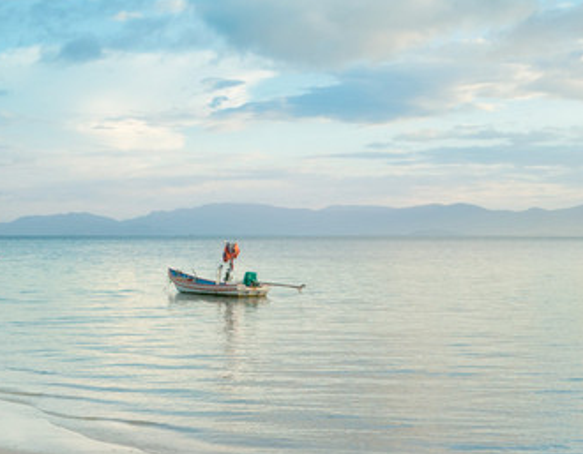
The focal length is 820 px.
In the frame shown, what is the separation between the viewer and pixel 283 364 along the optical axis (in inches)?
1101

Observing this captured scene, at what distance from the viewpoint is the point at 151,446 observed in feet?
53.4

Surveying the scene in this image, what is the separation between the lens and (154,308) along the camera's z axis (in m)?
51.3

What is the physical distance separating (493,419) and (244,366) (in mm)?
10893

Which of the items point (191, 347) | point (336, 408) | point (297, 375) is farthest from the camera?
point (191, 347)

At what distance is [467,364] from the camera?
27.1 metres

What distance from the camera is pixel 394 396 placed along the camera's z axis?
21.5 metres

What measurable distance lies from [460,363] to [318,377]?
5.41 metres

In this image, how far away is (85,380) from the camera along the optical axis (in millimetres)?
24670

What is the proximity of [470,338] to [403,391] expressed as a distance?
42.3 ft

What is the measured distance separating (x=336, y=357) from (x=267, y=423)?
11241 mm

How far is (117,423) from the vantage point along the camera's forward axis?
18.6m

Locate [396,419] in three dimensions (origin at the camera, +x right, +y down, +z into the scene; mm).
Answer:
(2416, 4422, 18635)

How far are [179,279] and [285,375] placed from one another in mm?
34633

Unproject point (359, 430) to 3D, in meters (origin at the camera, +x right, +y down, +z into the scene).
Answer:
(1.48, 4.39, 17.63)

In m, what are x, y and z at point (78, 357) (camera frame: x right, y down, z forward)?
(-7.27, 4.55, 29.43)

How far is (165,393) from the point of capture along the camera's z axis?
2260 centimetres

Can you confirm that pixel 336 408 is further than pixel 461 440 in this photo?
Yes

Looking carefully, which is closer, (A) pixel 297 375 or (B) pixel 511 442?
(B) pixel 511 442

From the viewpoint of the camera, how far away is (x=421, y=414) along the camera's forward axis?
63.1 feet

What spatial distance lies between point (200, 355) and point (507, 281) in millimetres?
51686

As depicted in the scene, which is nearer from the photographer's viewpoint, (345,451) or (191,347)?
(345,451)

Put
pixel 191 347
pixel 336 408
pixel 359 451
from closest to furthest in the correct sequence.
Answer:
pixel 359 451 → pixel 336 408 → pixel 191 347
